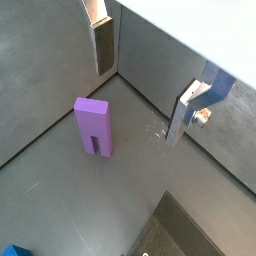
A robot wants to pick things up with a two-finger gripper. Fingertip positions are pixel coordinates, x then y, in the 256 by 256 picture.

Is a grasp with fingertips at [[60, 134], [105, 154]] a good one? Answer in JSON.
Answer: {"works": false, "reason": "misses"}

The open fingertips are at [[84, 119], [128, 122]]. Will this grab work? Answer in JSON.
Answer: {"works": false, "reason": "finger_hits_object"}

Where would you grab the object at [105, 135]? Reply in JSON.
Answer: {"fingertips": [[71, 119], [118, 124]]}

